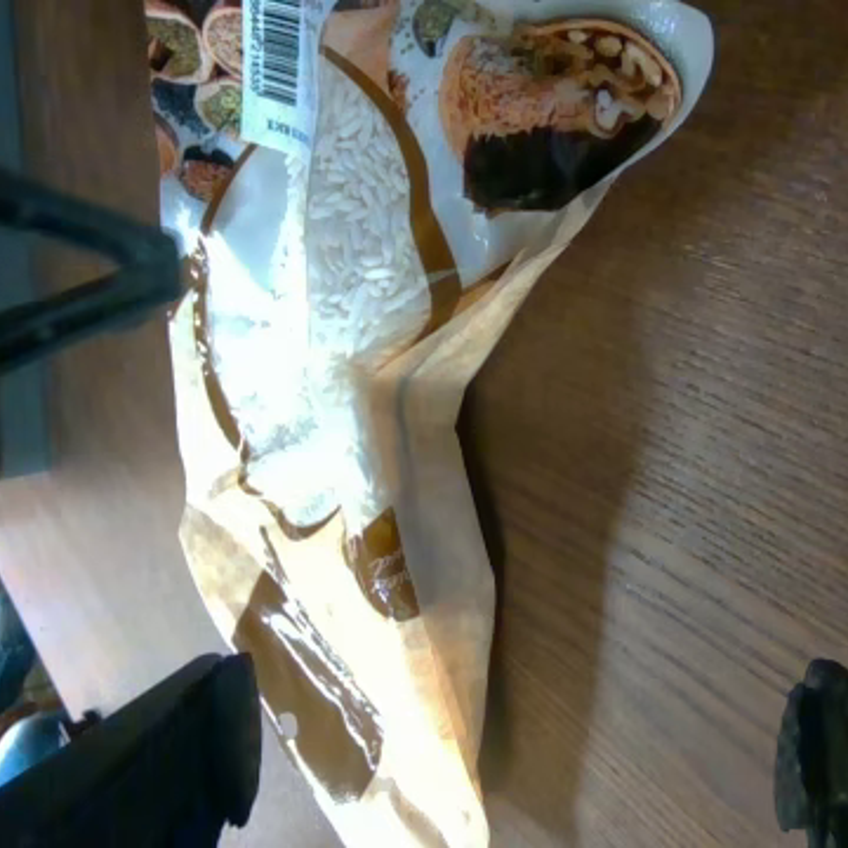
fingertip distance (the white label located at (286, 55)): 6 in
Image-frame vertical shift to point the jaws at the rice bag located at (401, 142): up
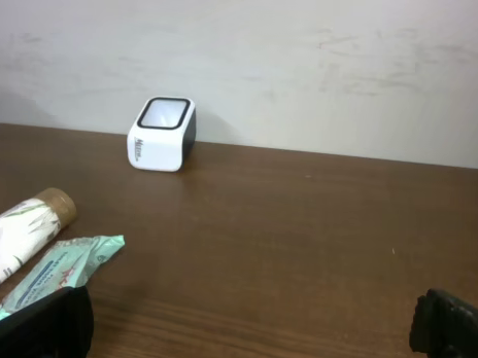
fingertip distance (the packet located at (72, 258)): 10 in
